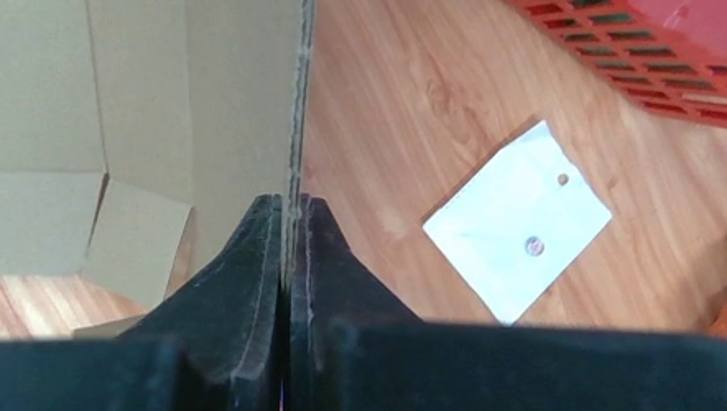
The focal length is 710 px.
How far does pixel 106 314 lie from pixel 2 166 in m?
0.108

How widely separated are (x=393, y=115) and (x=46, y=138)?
0.211 metres

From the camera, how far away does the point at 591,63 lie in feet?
1.551

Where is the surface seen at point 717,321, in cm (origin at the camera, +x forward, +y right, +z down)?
(49.1, 22.7, 7.3)

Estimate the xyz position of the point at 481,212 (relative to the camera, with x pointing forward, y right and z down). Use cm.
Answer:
(47.4, 7.5, 0.4)

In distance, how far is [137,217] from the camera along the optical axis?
0.389 m

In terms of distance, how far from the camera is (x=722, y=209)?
52.9cm

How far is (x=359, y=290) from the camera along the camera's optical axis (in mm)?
95

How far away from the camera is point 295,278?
0.322 feet

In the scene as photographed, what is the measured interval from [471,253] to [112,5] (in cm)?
27.4

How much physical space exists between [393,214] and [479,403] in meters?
0.428

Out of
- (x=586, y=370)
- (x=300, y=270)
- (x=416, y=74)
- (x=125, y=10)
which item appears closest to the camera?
(x=586, y=370)

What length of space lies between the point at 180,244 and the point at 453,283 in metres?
0.182

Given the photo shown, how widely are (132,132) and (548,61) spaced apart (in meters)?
0.277

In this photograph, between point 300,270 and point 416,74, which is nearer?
point 300,270

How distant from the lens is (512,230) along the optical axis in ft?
1.580

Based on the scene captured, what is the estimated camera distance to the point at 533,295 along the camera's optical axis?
492 millimetres

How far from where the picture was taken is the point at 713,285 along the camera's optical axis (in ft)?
1.748

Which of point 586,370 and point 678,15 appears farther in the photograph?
point 678,15

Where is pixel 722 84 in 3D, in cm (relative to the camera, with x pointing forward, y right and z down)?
(37.1, 18.0, -6.2)

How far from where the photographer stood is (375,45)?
0.445m

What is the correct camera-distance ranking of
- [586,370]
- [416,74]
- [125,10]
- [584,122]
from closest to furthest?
1. [586,370]
2. [125,10]
3. [416,74]
4. [584,122]

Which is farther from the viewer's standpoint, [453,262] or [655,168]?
[655,168]
